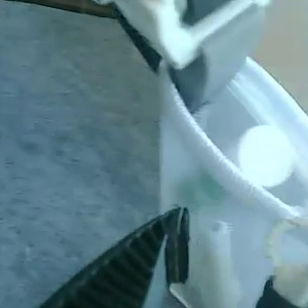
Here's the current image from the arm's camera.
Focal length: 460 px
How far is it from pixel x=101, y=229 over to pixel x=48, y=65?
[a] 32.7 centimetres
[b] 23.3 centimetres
b
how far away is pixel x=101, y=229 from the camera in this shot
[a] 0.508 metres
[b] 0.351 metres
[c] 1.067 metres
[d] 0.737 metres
b
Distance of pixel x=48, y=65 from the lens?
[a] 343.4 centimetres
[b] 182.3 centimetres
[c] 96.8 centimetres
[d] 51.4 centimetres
d
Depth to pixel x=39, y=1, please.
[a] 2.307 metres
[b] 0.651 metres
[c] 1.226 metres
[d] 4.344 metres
b
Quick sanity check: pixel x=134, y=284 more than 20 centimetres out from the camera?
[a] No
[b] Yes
a
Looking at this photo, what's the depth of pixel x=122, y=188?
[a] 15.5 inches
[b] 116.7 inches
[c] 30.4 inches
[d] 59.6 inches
a
